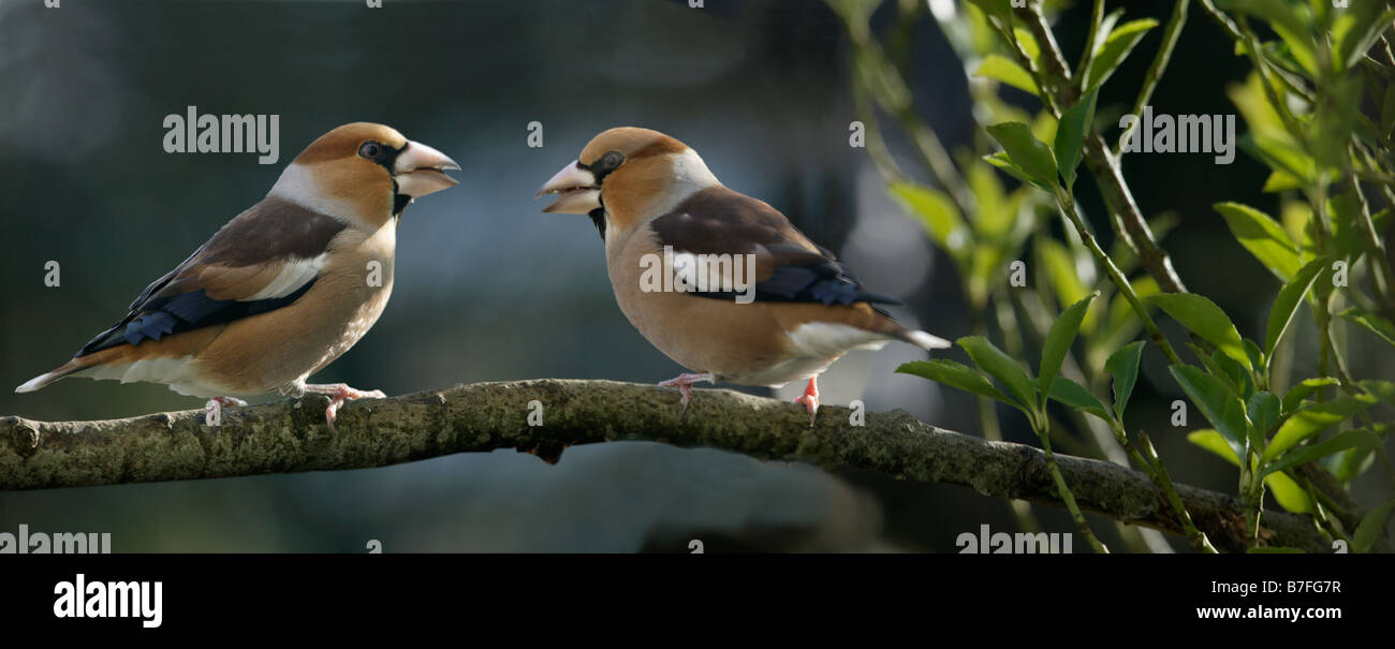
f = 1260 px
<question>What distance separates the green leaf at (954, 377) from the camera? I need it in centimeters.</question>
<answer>37.2</answer>
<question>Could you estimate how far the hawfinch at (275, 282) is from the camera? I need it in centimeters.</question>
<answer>46.6</answer>
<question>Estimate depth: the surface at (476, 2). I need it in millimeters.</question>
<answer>521</answer>
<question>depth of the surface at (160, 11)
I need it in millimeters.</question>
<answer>514</answer>
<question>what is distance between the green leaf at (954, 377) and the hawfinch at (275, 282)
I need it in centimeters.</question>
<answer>25.2</answer>
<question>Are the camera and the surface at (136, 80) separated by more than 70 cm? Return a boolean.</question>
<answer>false</answer>
